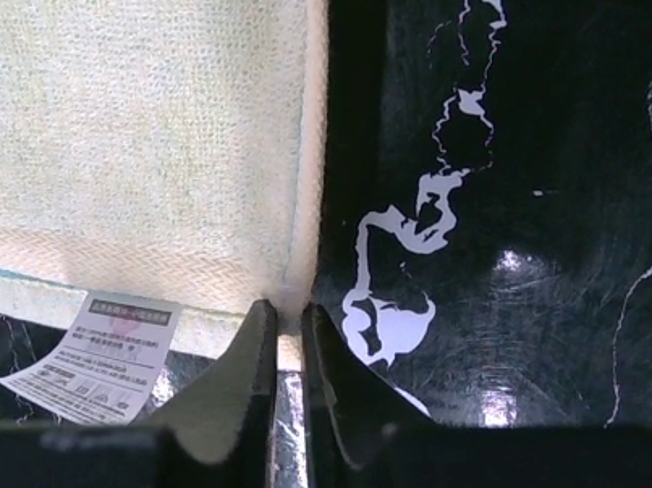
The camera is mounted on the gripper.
Q1. depth check: the point at (374,351) beyond the point at (127,4)?
A1. Yes

Q2. What's the distance to the point at (225,143) from the camera position? Give it in m. Leave out the unit.
A2. 0.144

Q3. I want to know how far the point at (431,285) is from the camera. Give it in m. Leave out the unit.
A3. 0.152

Q4. From this vantage point, how far off is the point at (376,128)? Give it in m. Leave out the unit.
A4. 0.137

Q5. How far is the point at (127,4) from the point at (374,351)? Give it in m. Leave out the unit.
A5. 0.102

